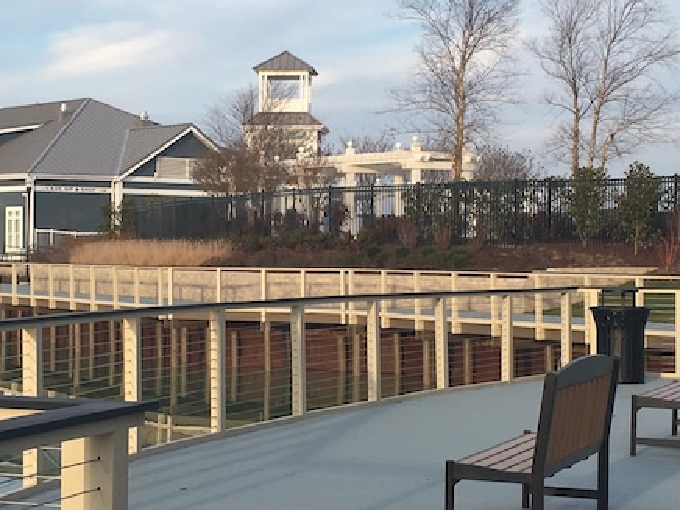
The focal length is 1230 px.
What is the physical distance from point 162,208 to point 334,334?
2336 cm

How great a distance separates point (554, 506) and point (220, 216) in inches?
1572

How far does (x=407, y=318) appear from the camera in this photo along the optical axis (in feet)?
89.9

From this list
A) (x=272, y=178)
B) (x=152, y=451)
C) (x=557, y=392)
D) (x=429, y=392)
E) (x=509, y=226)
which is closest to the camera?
(x=557, y=392)

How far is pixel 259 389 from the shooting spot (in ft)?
84.7

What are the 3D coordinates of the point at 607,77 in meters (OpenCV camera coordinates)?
(9.80, -6.52, 45.17)

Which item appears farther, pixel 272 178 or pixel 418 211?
pixel 272 178

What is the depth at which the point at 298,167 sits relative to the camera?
5419cm

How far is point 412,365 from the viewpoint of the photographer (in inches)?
1126

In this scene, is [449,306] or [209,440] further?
[449,306]

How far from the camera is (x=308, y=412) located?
11444mm

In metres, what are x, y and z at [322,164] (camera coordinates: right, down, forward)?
(-0.82, -4.11, 55.63)

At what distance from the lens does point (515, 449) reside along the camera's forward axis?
22.6 feet

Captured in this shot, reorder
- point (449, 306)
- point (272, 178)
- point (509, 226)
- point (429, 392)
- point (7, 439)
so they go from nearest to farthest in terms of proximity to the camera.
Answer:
point (7, 439)
point (429, 392)
point (449, 306)
point (509, 226)
point (272, 178)

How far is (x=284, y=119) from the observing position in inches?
2268

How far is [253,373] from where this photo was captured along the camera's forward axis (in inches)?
1071

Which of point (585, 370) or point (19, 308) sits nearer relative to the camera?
point (585, 370)

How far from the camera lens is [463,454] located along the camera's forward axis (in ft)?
30.9

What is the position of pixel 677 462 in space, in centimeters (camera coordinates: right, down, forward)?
(252, 155, 923)

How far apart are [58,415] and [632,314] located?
38.5ft

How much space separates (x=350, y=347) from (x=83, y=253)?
1832 cm

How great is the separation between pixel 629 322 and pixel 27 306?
28.8m

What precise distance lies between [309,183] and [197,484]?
4533cm
